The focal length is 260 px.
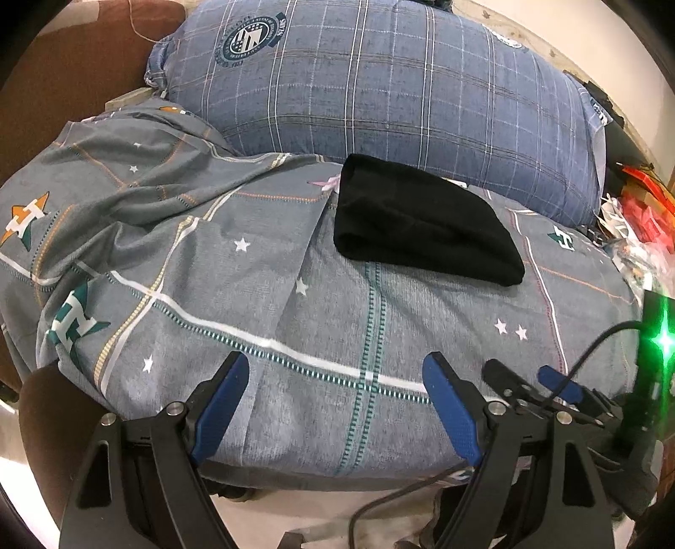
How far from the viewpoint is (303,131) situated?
0.458 metres

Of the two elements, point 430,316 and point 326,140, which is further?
point 326,140

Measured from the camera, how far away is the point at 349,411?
6.90 inches

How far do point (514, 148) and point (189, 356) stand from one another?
69.2 centimetres

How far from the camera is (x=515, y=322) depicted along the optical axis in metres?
0.229

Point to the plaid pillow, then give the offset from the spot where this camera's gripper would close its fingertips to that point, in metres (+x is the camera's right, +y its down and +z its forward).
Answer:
[379, 80], offset (0.089, -0.440, 0.267)

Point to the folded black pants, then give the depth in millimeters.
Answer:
(426, 220), 225 millimeters

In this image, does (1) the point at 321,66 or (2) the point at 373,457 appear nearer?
(2) the point at 373,457

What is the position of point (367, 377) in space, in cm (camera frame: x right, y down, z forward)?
(2.5, 7.2, 19.0)

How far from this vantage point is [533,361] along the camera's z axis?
0.203 meters

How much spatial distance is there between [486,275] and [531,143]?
47.9 centimetres

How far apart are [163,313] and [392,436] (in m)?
0.216

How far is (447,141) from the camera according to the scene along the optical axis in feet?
1.479

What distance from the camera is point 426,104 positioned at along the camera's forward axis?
1.364 feet

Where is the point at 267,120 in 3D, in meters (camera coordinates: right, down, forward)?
(-0.138, -0.333, 0.442)

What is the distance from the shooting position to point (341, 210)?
24.9 cm

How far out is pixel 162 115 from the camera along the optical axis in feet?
1.140

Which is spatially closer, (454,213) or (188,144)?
(454,213)

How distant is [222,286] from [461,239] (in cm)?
23.0
